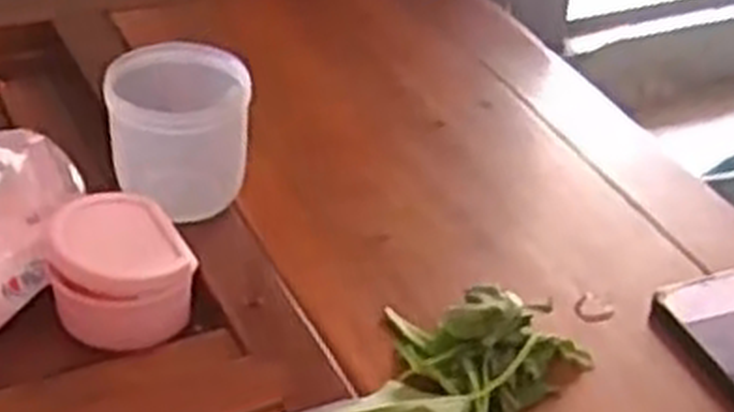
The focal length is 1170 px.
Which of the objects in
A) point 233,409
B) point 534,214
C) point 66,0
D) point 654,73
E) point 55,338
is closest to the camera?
point 233,409

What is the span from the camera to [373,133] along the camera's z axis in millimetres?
874

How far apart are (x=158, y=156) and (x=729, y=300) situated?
37.4 cm

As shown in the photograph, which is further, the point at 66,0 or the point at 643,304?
the point at 66,0

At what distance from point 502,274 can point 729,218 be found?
0.179 m

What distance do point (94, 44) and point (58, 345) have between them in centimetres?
32.9

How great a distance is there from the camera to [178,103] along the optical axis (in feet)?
2.457

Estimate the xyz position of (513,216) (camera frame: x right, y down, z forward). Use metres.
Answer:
(0.103, 0.007, 0.814)

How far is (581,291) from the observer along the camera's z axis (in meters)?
0.754

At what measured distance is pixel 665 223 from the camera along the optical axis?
82.4 cm

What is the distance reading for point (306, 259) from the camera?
2.487ft

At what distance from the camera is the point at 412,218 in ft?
2.636

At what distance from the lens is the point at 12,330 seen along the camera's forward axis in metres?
0.717

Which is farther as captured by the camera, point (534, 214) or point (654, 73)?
point (654, 73)

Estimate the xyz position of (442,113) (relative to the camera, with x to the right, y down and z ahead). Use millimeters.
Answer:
(59, -71, 903)

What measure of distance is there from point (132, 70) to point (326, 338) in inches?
8.16

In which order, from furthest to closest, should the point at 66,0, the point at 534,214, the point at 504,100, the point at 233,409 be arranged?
the point at 66,0 > the point at 504,100 > the point at 534,214 > the point at 233,409

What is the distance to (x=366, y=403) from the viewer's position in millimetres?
613

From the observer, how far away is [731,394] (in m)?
0.674

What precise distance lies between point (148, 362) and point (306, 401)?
10.0 cm

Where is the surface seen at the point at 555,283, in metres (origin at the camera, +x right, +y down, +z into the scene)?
(0.123, 0.051, 0.761)

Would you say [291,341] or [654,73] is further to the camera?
[654,73]

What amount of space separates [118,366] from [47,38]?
0.383m
